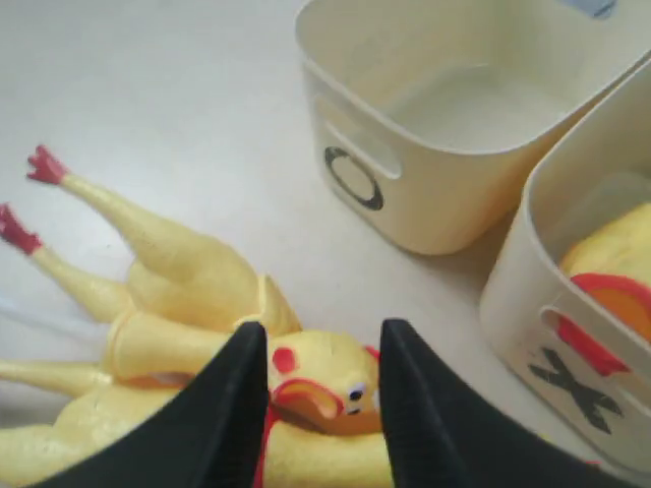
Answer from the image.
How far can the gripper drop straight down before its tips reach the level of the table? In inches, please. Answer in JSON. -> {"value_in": 8.9}
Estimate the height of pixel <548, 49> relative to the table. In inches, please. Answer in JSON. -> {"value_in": 1.9}
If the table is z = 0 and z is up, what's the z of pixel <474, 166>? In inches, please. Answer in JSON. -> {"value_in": 5.1}
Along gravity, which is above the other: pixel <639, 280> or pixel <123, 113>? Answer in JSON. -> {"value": "pixel <639, 280>"}
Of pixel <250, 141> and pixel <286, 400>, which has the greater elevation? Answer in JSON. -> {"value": "pixel <286, 400>"}
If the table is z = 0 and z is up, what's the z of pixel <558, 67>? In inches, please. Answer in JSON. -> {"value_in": 1.6}
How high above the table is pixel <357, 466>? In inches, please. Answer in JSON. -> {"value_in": 2.8}
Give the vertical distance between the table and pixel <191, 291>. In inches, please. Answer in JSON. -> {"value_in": 2.8}
